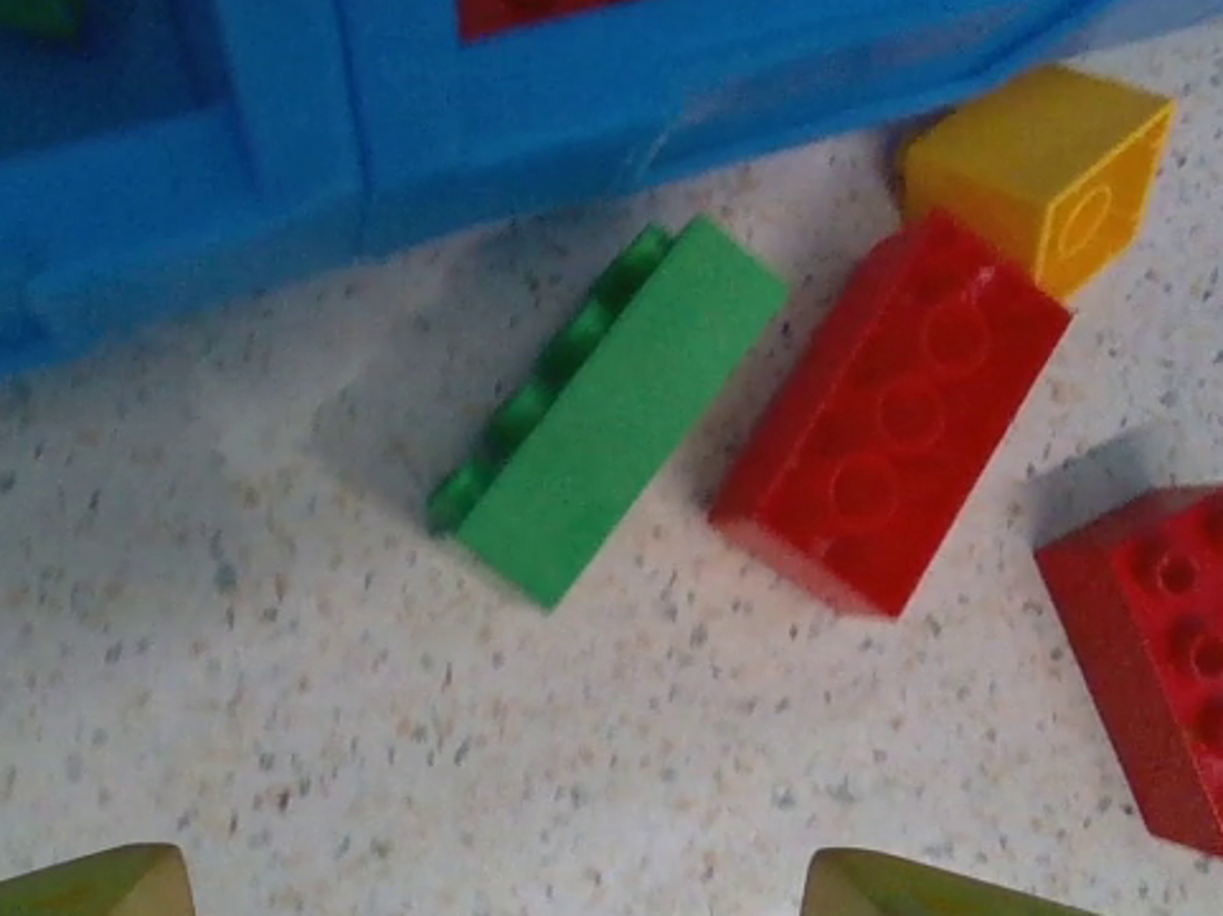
Prompt: Is the red lego at 861,465 narrow enough to go between the gripper's fingers at their full opening of 0.05 meters? Return a boolean.
Response: True

Prompt: left or right: which way does the green lego at 673,313 go to reach the red lego at 861,465?
Response: Right.

Prompt: To place the yellow lego at 1046,161 at the green lego at 673,313, would a person move it down or up in the picture?
Response: Down.

Prompt: Does the green lego at 673,313 come in narrower than 0.05 meters? Return a boolean.
Response: True

